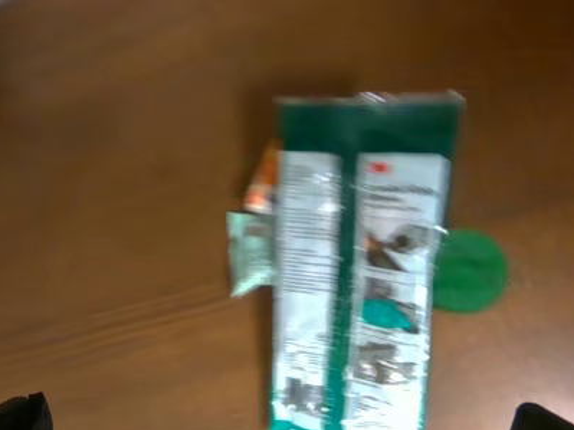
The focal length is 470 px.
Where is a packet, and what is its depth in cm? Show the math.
Position in the image: (366, 156)
Edges: (279, 265), (431, 283)
Size in the image = sqrt((431 - 279)^2 + (283 - 265)^2) = 153 px
Real size ≈ 12.8 cm
Distance = focal length * real size / size in the image = 470 * 12.8 / 153 = 39.3 cm
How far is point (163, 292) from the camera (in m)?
0.48
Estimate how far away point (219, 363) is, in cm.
46.5
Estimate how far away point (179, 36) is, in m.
0.51
